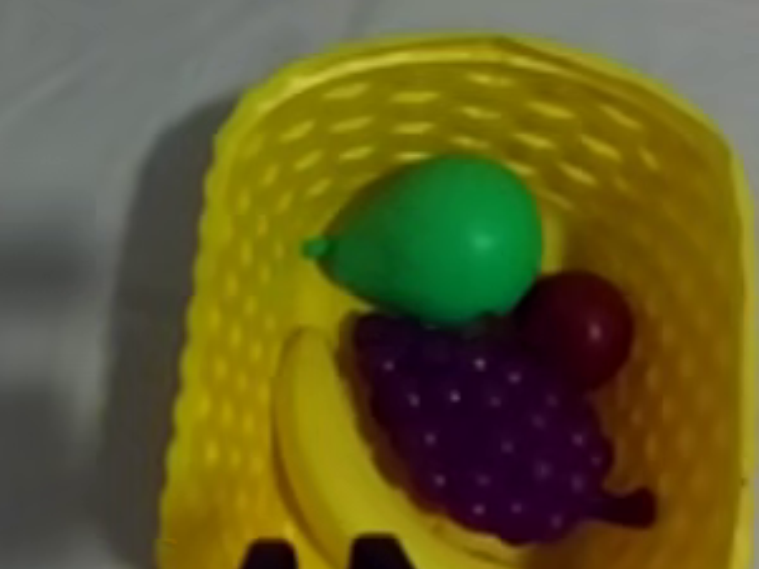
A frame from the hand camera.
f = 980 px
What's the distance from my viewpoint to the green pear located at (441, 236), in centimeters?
Approximately 37.7 cm
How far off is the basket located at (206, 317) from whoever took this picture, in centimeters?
Approximately 32.5 cm
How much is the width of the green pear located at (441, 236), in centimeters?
Approximately 7.7 cm
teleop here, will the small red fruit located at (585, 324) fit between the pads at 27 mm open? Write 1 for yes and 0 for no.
0
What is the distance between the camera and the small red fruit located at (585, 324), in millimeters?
Approximately 373 mm
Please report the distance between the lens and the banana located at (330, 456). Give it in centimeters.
Approximately 38.0 cm
